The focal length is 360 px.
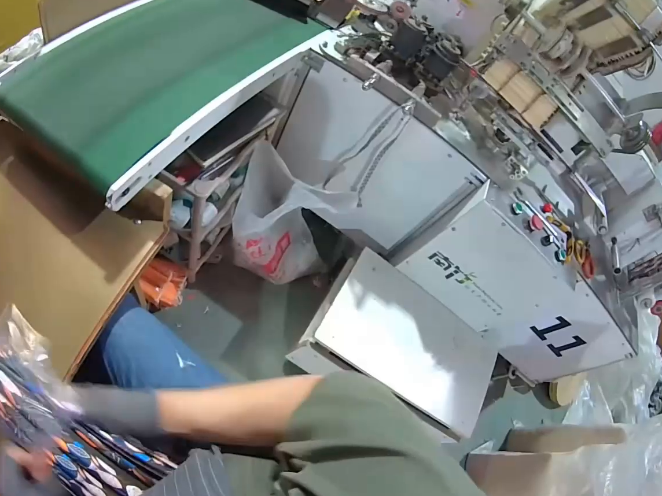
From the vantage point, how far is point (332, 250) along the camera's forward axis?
4.241 feet

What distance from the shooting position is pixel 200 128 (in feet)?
1.731

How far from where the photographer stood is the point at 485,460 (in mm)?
1095

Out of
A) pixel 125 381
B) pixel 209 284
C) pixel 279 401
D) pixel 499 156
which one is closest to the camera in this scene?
pixel 279 401

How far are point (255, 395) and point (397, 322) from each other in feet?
2.360

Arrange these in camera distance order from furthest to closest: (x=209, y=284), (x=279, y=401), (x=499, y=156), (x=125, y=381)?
(x=209, y=284)
(x=499, y=156)
(x=125, y=381)
(x=279, y=401)

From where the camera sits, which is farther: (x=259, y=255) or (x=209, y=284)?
(x=209, y=284)

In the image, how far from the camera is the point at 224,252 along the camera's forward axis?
114.0cm

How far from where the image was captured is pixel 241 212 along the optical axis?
0.685 metres

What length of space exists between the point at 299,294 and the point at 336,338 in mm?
365

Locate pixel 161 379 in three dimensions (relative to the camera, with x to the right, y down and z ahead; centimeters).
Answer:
(-24.1, 18.8, 44.1)

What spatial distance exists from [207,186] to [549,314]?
1012 mm

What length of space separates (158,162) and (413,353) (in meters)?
0.819

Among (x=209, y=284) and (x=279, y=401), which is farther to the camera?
(x=209, y=284)

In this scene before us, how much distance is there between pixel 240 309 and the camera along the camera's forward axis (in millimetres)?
1072

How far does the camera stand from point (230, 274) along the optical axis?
1119mm

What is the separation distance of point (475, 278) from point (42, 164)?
103.6cm

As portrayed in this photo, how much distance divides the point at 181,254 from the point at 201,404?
750mm

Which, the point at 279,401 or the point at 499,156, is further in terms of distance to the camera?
the point at 499,156

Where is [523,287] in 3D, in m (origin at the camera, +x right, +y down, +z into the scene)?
(0.534, 0.099, 0.870)

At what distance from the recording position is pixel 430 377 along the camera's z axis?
94.9 cm

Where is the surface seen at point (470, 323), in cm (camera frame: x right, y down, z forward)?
(45.7, 23.6, 106.9)

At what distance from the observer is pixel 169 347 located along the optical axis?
0.478 metres
